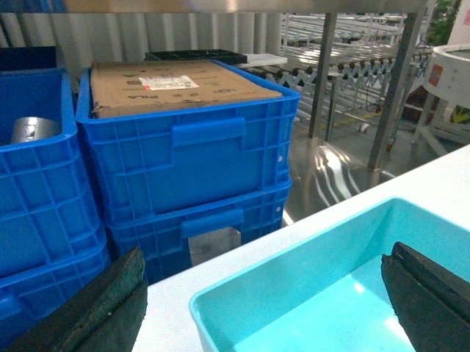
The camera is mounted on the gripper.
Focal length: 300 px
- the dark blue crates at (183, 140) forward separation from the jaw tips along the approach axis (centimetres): 29.4
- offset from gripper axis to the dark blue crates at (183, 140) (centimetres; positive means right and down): [-8.3, 8.1]
